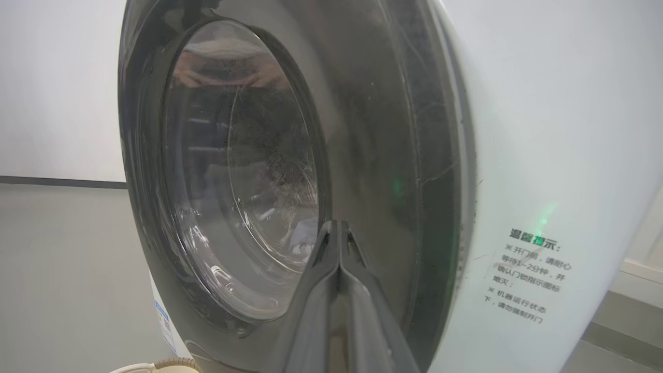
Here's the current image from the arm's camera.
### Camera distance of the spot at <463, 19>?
10.5 cm.

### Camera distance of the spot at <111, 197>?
129.0 cm.

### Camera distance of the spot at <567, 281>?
9.9 cm.

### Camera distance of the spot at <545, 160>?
9.7 cm.

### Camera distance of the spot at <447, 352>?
13.5 cm.

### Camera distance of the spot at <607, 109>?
8.4 cm.

